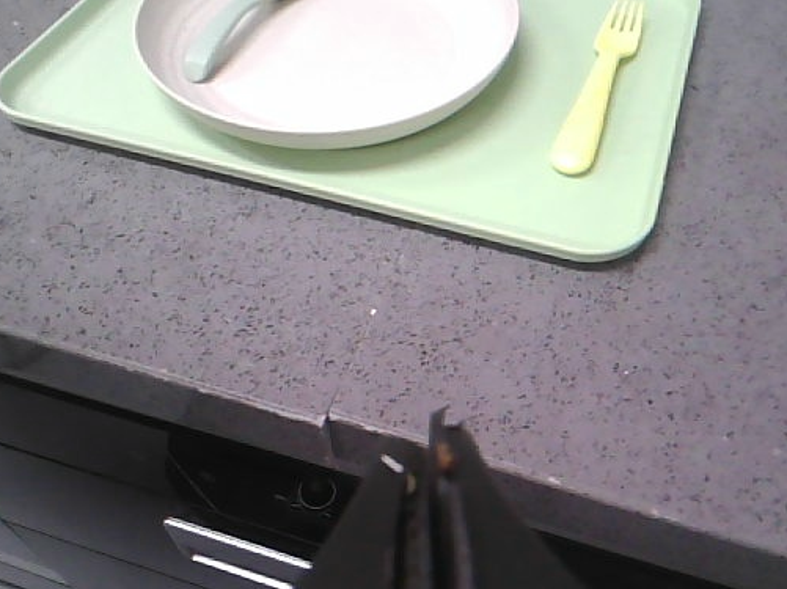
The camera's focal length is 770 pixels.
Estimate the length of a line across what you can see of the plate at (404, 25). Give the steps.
Actual size ≈ 21.6 cm
Edges: (135, 36), (516, 36)
Size in the image = 516 - 135 = 381 px
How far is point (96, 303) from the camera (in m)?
0.36
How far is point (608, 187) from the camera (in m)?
0.40
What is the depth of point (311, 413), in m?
0.32
